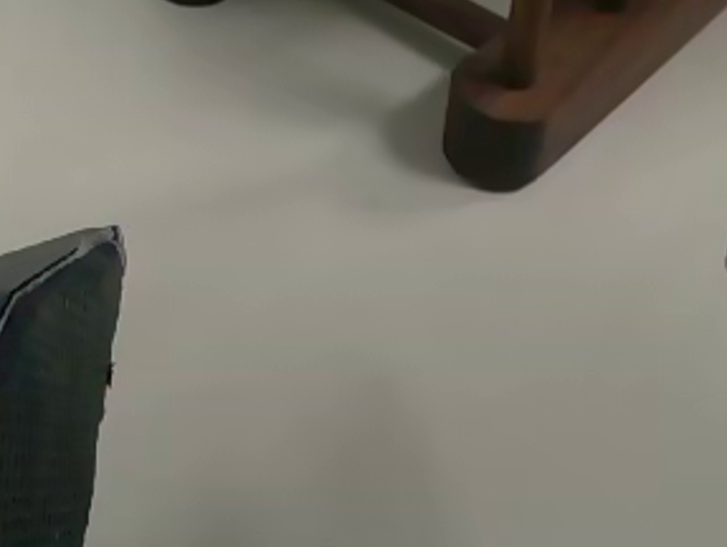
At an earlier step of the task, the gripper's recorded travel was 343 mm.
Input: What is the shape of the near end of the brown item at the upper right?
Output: The near end of the brown item is rounded.
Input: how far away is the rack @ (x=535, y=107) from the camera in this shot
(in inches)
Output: 7.8
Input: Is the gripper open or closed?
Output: The gripper appears to be open, as the finger at the left edge has a wide empty space beside it.
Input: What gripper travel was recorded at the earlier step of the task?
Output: The recorded gripper travel was 343 mm.
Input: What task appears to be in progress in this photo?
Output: The specific task cannot be determined from this photo, as no object is visibly being held or manipulated.
